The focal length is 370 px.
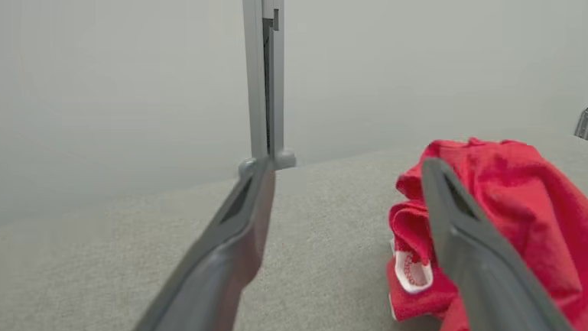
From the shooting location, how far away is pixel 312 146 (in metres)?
0.784

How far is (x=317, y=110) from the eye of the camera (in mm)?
748

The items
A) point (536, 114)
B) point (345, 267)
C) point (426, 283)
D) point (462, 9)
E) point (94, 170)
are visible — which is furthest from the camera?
point (536, 114)

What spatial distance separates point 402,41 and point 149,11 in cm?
45.8

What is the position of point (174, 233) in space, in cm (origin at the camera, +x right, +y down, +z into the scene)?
(-9.7, 5.6, 33.2)

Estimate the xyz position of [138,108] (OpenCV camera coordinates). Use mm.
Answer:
(-238, -89, 620)

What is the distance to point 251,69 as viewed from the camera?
2.147 feet

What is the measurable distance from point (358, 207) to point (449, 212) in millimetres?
276

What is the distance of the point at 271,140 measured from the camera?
0.748 meters

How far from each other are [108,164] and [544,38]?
995 mm

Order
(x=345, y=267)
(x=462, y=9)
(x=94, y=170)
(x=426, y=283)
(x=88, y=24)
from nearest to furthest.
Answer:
(x=426, y=283), (x=345, y=267), (x=88, y=24), (x=94, y=170), (x=462, y=9)

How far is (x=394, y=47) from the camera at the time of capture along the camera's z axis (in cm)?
73.0

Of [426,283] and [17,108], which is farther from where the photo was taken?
[17,108]

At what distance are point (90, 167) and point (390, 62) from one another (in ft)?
1.850

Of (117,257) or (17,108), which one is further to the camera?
(17,108)

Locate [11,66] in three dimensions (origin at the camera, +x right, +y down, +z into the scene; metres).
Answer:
(-0.372, -0.132, 0.540)

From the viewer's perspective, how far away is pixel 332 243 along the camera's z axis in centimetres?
30.5

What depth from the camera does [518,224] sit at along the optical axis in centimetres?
16.3

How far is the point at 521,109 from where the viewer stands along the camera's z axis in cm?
93.5

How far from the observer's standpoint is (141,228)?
0.343 meters

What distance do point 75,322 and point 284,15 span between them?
1.753ft

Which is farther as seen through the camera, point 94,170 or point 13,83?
point 94,170

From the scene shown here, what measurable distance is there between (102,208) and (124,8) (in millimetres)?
315
